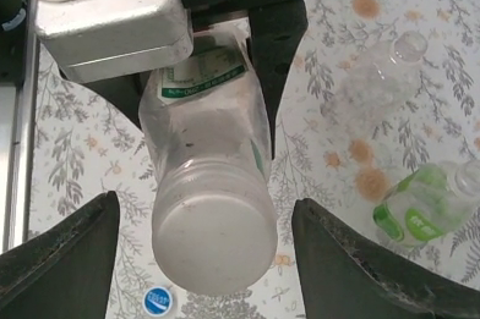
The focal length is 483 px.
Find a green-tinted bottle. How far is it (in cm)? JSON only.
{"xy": [425, 203], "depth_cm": 43.4}
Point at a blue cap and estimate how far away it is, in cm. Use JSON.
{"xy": [161, 304], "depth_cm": 46.2}
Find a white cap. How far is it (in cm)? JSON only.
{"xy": [211, 243], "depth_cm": 14.6}
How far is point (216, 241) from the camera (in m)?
0.146
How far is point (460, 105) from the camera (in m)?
0.617
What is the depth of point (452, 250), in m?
0.537
